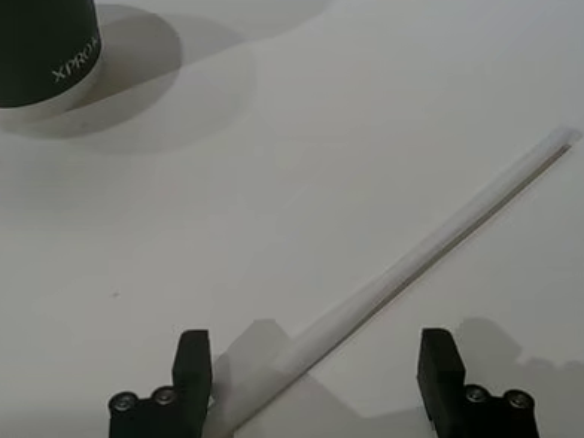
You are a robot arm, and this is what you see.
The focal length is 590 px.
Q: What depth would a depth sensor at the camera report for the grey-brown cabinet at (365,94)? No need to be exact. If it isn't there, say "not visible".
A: not visible
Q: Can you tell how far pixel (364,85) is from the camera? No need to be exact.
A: Close to 10 in.
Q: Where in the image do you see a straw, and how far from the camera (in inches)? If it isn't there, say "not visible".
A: (426,249), 8 in
